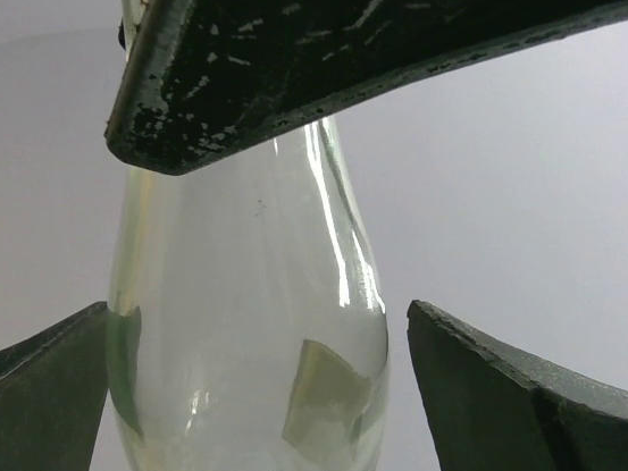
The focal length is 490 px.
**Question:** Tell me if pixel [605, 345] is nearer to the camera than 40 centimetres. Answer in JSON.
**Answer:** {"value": false}

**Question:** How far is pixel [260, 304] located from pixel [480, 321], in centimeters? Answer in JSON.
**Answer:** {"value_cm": 57.0}

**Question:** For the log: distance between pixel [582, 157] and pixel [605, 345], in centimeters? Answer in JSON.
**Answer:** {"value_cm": 25.7}

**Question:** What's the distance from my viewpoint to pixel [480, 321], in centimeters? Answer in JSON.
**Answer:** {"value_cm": 64.8}

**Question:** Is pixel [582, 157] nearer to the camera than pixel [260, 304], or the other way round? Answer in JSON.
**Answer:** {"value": "pixel [260, 304]"}

